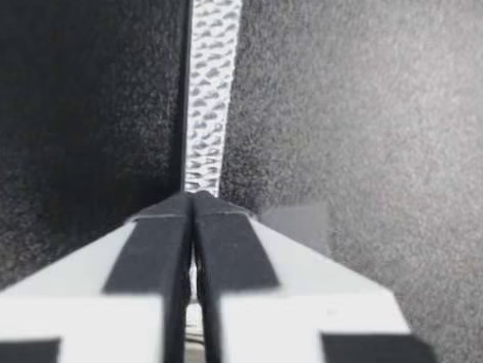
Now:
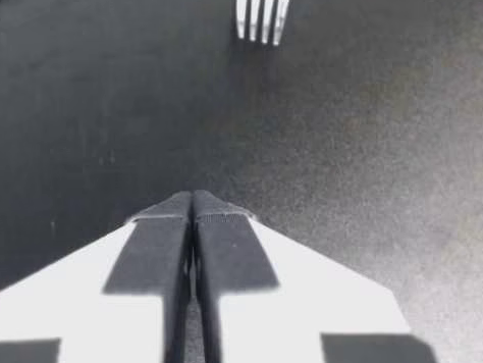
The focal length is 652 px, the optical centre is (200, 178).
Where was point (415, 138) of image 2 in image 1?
out of view
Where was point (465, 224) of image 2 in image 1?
out of view
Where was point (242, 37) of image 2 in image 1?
out of view
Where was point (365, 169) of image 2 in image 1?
out of view
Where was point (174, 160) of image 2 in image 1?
out of view
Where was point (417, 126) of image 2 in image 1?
out of view
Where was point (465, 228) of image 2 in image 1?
out of view
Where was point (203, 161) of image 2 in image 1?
out of view
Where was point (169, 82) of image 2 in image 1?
out of view
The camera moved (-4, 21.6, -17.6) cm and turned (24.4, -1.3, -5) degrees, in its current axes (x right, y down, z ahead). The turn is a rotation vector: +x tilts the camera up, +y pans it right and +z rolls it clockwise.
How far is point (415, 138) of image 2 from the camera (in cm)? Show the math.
In image 1: out of view, so can't triangulate
Estimated depth ≈ 30.4 cm
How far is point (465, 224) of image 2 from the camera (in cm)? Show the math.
In image 1: out of view, so can't triangulate
Estimated depth ≈ 29.5 cm
